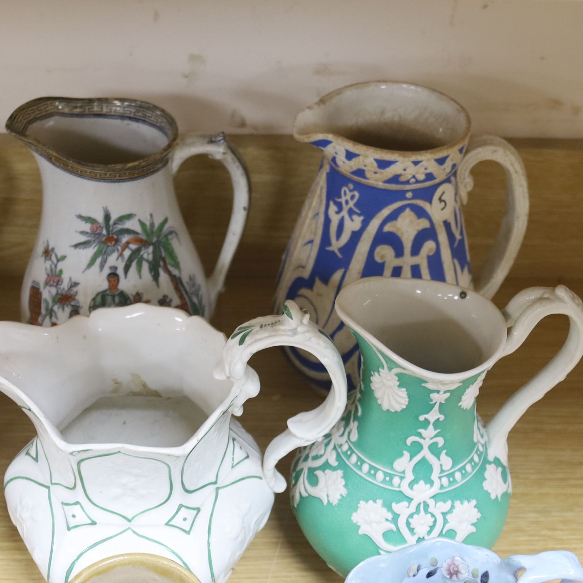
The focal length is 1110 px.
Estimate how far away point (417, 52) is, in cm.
84.0
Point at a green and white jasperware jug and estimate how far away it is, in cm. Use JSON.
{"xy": [423, 419], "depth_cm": 65.2}
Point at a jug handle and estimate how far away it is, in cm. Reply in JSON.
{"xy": [250, 384], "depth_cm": 63.4}
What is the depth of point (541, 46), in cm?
84.4
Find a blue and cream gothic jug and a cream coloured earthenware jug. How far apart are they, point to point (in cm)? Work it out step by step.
Blue and cream gothic jug: pixel (392, 201), depth ~ 72.8 cm
Cream coloured earthenware jug: pixel (117, 209), depth ~ 73.5 cm
Offset across the image ~ 18.1 cm
Depth offset = 73.5 - 72.8 = 0.7 cm
Straight-line distance = sqrt(offset across the image**2 + depth offset**2) = sqrt(18.1**2 + 0.7**2) = 18.1 cm
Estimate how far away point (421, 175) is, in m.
0.713
